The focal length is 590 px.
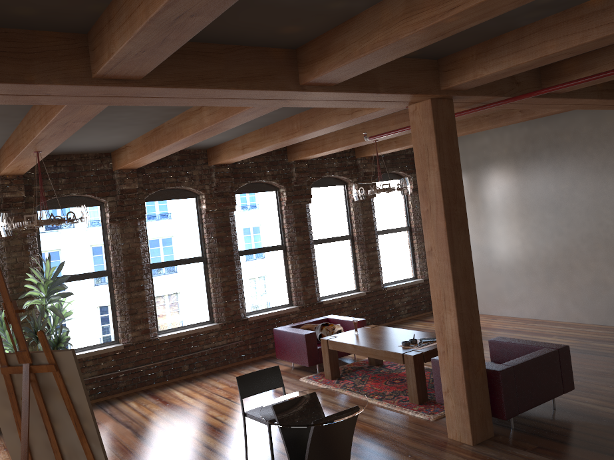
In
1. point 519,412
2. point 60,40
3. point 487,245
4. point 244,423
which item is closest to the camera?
point 60,40

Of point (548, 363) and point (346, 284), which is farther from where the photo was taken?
point (346, 284)

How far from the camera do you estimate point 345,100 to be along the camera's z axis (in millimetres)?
4787

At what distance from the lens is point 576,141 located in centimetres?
902

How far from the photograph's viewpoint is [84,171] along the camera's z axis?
8.10 meters

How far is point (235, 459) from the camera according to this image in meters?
5.59

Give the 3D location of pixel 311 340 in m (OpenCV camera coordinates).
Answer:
(0.06, 1.49, 8.06)

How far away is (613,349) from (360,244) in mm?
4506

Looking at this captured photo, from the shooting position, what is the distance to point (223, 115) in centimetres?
530

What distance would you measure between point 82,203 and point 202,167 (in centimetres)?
183

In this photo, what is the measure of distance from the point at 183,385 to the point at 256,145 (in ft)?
11.6

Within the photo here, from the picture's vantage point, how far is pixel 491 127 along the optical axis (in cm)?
828

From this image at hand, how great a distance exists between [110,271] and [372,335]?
3.79 metres

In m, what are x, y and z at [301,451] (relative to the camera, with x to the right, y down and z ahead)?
(-0.04, 1.48, 4.02)

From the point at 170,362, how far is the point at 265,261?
7.34 ft

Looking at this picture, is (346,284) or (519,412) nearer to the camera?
(519,412)

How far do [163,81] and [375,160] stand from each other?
7.65m

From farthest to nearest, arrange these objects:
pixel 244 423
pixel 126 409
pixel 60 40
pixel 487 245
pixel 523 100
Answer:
pixel 487 245 > pixel 126 409 > pixel 523 100 > pixel 244 423 > pixel 60 40

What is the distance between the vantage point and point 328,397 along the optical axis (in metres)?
4.10

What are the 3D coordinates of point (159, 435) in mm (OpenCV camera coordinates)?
(-1596, 2222, 6477)

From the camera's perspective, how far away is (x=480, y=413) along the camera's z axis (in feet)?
17.4

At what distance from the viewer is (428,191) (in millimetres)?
5322
